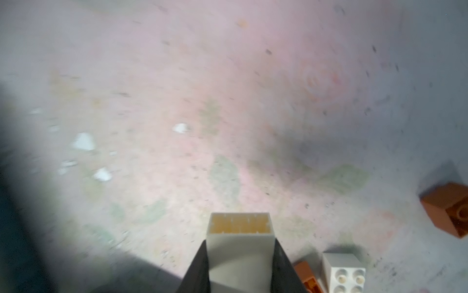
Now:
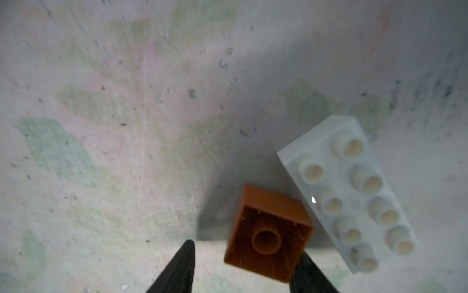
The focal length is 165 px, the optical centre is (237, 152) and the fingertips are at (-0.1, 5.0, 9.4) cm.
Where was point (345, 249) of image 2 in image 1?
out of view
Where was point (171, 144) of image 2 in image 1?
[281, 217]
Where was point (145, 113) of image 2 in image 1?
[281, 197]
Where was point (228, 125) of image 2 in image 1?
[311, 227]
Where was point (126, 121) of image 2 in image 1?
[269, 193]
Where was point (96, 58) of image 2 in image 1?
[279, 163]
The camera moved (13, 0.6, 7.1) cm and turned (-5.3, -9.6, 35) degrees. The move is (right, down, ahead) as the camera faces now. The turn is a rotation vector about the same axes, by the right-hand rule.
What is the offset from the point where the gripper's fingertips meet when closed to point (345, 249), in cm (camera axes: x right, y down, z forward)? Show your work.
Match in image 1: out of view, so can't triangulate
Depth ≈ 7.4 cm
Right of the camera ≈ 4.9 cm
Down from the camera ≈ 4.0 cm
Offset = (right, down, depth) - fingertips = (4.9, 4.0, 7.4) - (-0.1, 5.0, 9.4) = (5.0, -1.0, -2.0) cm
Is that point where the fingertips would close? maybe
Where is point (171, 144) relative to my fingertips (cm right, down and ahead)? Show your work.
Match in image 1: (281, 217)
Lens distortion: small
Without the rotation = (281, 217) rotated by (5.3, 9.6, -35) degrees = (336, 158)
Disparity in x = 336 - 171 = 165 px
Pixels from centre = 336 - 237 = 99 px
Depth = (focal length × move right - pixels from centre × move ahead) / disparity = (165 × 13 - 99 × 7.1) / 165 = (2145 - 702.9) / 165 = 1442.1 / 165 = 8.7 cm
Right of the camera = (x - centre x) × depth / focal length = (171 - 237) × 8.7 / 165 = -3.5 cm
Down from the camera = (y - centre y) × depth / focal length = (144 - 152) × 8.7 / 165 = -0.4 cm
Offset = (right, down, depth) - fingertips = (-3.5, -0.4, 8.7) - (-0.1, 5.0, 9.4) = (-3.4, -5.4, -0.7) cm
Is that point where the fingertips would close? no
